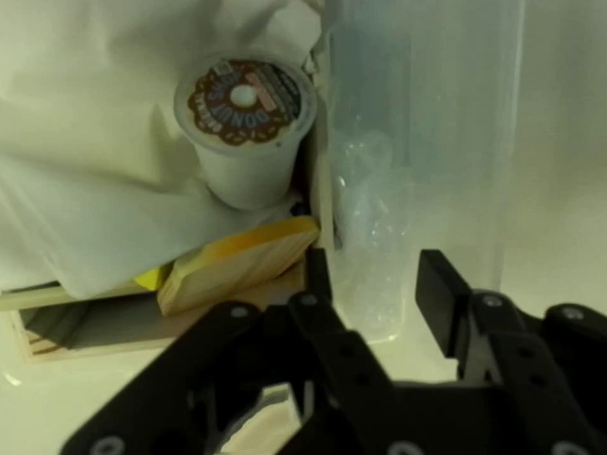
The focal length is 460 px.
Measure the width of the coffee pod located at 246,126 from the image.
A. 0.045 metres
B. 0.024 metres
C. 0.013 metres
A.
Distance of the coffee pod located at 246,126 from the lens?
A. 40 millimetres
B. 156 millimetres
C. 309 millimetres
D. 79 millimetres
B.
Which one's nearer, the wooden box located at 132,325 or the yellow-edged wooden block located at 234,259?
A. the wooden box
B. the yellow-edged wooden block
B.
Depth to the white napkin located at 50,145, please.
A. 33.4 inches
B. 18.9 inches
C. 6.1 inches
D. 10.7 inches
C.
